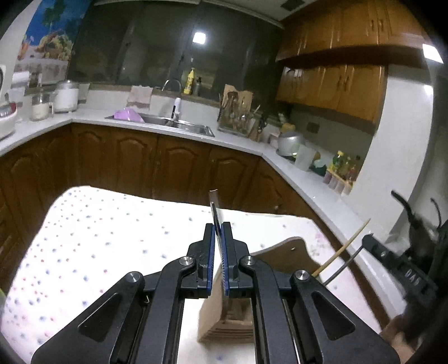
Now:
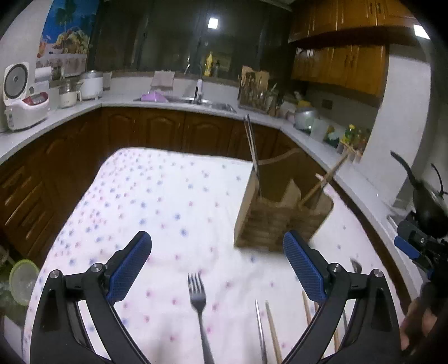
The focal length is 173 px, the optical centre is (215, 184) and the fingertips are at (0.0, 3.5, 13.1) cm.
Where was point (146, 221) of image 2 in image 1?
[87, 301]
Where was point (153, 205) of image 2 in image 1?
[97, 277]
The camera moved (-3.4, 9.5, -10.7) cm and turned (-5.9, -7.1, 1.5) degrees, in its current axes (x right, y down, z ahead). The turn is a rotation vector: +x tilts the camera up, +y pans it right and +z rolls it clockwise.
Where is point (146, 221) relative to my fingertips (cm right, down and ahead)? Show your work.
In image 1: (87, 301)
Lens distortion: too large to triangulate
Estimated depth: about 30.9 cm
Right of the camera: about -13.2 cm
Down from the camera: about 7.2 cm
From the fingertips = (right, down, depth) - fingertips = (-13.2, 7.2, 30.9) - (0.0, 3.5, 13.1) = (-13.2, 3.7, 17.8) cm
Between the fingers? no
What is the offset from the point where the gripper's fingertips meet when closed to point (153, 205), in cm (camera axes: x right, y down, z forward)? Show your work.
In image 1: (97, 277)
Lens distortion: too large to triangulate
Estimated depth: about 34.9 cm
Right of the camera: about -13.2 cm
Down from the camera: about 4.5 cm
From the fingertips = (right, down, depth) - fingertips = (-13.2, 4.5, 34.9) - (0.0, 3.5, 13.1) = (-13.2, 1.0, 21.8) cm
Between the fingers? no
